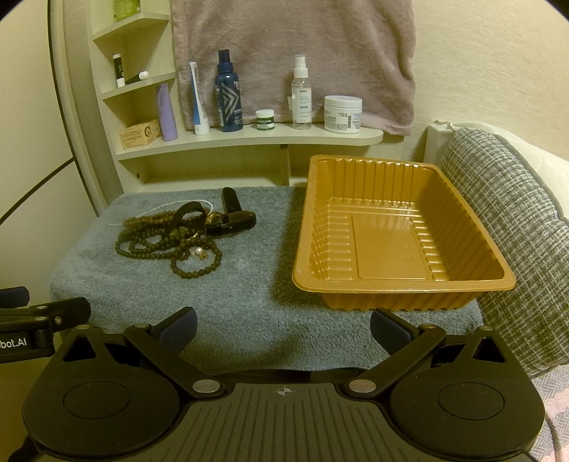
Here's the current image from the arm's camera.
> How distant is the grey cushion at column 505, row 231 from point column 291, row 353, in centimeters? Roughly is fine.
I get 26cm.
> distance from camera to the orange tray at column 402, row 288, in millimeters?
Close to 186mm.
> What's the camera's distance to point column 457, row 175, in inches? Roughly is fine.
I'd say 12in.
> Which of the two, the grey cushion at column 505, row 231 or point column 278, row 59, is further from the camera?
Farther: point column 278, row 59
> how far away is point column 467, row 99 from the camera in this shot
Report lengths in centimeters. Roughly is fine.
It's 38cm away.
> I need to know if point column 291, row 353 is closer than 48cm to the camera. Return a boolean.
true
